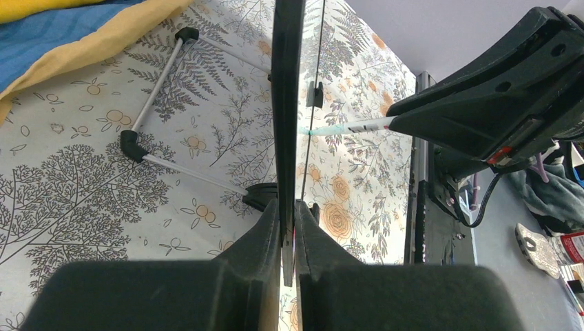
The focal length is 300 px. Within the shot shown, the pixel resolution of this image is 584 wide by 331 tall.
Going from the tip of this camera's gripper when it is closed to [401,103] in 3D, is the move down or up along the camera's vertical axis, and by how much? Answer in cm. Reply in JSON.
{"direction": "up", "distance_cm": 7.3}

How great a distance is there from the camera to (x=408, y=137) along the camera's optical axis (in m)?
0.508

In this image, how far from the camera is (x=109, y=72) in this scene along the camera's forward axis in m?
0.232

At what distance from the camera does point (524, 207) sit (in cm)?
72.0

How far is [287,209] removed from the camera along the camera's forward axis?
0.332 feet

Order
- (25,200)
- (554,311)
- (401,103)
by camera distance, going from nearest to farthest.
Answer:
(25,200)
(401,103)
(554,311)

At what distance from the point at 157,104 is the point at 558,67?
28.2 cm

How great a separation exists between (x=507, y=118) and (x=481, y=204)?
0.374 m

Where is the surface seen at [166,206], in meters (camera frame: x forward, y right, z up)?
(0.213, -0.092, -0.027)

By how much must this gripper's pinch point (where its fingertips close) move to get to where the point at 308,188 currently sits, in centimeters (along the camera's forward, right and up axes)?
(15.7, 1.7, -0.2)

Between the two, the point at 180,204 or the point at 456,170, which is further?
the point at 456,170

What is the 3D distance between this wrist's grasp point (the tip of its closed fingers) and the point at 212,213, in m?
0.104

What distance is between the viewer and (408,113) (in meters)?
0.234

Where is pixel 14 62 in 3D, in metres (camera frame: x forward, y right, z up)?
(0.168, -0.160, 0.061)

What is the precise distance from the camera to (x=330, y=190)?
327 millimetres

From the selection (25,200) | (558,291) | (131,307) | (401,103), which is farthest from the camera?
(558,291)

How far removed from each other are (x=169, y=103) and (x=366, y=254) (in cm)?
24.5

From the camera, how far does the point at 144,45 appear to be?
0.262 metres

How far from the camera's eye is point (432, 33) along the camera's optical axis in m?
0.660

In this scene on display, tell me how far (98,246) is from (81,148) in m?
0.067

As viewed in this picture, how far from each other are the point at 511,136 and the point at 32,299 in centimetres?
32.0

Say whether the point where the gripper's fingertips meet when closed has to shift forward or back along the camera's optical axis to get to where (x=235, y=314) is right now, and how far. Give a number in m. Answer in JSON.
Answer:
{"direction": "back", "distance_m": 0.112}

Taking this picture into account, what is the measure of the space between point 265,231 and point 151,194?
0.144 meters

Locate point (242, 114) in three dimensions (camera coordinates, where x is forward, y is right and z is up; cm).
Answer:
(29.7, -5.1, 5.5)

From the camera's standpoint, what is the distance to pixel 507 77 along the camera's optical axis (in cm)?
20.1

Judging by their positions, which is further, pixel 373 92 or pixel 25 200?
pixel 373 92

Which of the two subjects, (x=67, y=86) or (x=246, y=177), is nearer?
(x=67, y=86)
